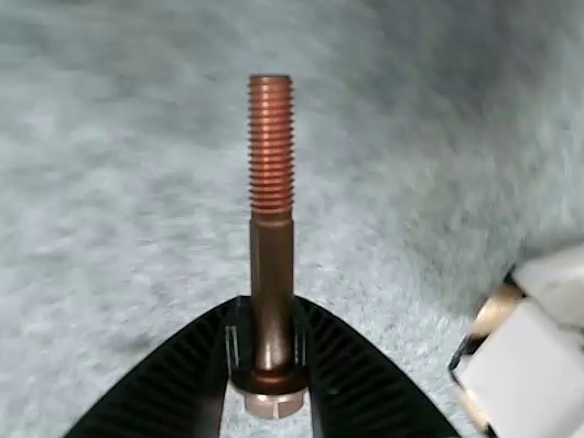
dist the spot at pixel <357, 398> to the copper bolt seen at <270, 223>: 4.1cm
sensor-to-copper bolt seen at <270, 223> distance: 11.1cm
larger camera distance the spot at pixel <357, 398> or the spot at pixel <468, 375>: the spot at pixel <468, 375>
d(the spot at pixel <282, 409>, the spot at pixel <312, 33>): 11.0cm
